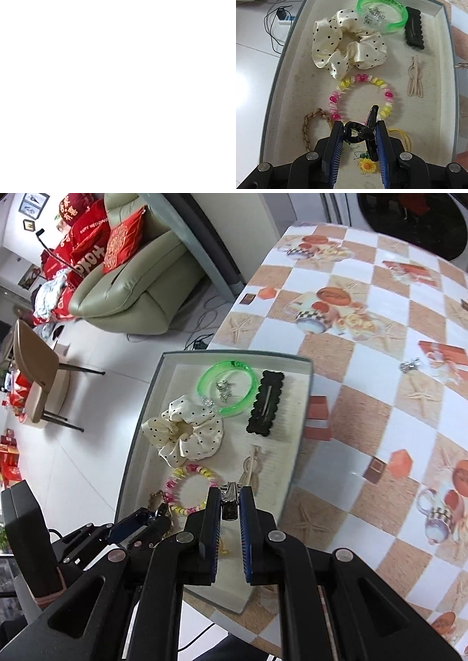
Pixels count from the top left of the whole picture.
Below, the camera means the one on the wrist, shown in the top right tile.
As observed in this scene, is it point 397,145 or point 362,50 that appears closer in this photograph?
point 397,145

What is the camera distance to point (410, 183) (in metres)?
0.061

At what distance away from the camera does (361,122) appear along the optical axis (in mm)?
181

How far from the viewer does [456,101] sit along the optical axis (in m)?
0.167

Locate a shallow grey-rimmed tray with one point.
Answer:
[446,28]

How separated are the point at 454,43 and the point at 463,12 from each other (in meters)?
0.103

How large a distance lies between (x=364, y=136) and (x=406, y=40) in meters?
0.154

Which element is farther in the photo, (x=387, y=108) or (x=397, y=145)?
(x=387, y=108)

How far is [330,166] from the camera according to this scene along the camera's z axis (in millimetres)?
76

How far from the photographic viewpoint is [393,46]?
0.207 meters

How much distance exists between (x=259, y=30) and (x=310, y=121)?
36.53 inches

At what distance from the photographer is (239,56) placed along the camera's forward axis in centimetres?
77.7

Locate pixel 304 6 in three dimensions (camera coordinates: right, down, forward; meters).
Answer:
(-0.064, -0.113, 0.182)

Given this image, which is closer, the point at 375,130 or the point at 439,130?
the point at 375,130

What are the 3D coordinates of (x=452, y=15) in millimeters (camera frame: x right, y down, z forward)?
(194, -150, 239)

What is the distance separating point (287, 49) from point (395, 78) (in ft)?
0.444

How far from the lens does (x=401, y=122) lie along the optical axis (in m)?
0.186

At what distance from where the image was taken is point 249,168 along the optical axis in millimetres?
660
